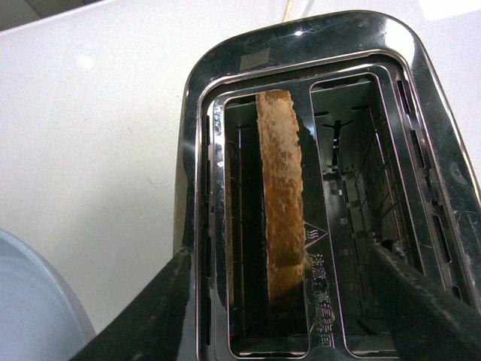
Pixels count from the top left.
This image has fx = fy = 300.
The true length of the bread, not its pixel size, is 0.10 meters.
